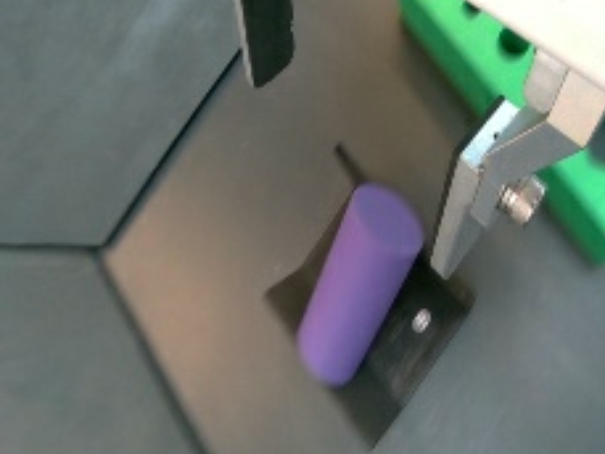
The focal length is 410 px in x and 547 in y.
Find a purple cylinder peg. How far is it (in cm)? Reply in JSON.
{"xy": [379, 236], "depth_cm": 24.3}
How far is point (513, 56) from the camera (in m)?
0.32
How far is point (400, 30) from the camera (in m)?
0.37
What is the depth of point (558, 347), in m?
0.29
